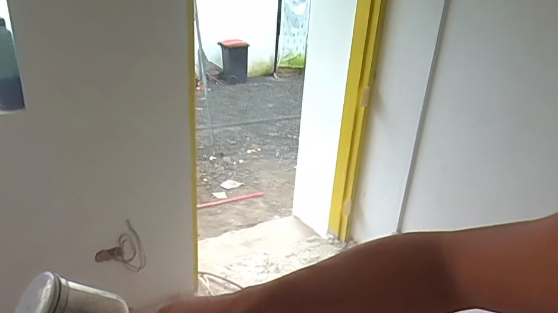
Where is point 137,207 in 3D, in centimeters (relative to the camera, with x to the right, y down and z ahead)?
(-67.8, 24.4, 186.4)

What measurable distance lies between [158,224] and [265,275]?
580 mm

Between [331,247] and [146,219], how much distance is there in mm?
1022

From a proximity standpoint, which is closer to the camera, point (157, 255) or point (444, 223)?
point (444, 223)

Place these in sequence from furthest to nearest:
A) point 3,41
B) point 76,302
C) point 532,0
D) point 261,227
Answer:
point 261,227 → point 3,41 → point 532,0 → point 76,302

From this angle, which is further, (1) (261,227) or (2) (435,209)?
(1) (261,227)

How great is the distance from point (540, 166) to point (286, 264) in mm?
1215

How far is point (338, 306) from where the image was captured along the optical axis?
42.8 cm

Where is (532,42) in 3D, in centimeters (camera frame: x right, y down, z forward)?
(59.4, -26.8, 94.3)

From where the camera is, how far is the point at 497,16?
0.862 meters

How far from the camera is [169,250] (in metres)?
1.937

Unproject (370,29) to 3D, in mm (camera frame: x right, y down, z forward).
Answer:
(497, -691, 2155)

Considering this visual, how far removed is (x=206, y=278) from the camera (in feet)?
6.160

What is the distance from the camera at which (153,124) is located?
175.3 cm

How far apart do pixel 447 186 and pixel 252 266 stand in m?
1.022

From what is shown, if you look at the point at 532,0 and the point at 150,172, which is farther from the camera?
the point at 150,172

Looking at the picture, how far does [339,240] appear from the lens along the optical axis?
231.9 cm

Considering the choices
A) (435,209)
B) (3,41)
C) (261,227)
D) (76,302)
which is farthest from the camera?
(261,227)

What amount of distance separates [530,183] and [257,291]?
128.6 centimetres

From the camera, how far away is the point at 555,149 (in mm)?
1250

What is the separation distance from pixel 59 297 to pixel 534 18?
98.9 centimetres

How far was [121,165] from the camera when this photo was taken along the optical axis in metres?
1.782

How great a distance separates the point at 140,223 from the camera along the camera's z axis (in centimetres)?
188.3
